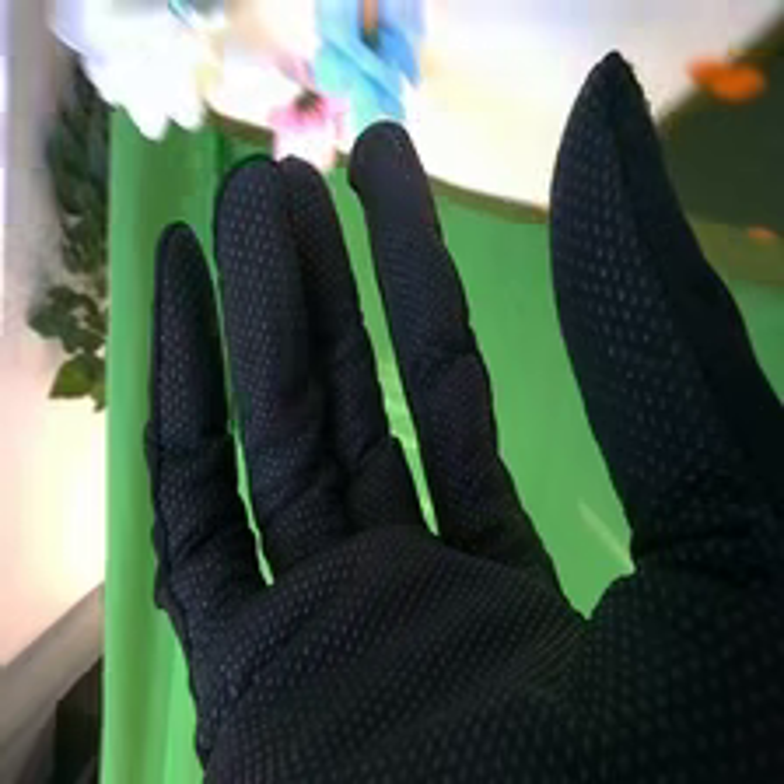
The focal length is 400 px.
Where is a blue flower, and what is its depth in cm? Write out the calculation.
Location: (372, 78)
Edge pixels: (316, 66), (418, 66)
Span in the image = 418 - 316 = 102 px
Actual span ≈ 4.4 cm
Depth = focal length * actual span / span in the image = 400 * 4.4 / 102 = 17.3 cm
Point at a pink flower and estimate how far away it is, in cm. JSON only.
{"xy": [309, 127], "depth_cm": 23.4}
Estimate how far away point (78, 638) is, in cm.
316.0
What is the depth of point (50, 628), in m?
2.91
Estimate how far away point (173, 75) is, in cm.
16.8
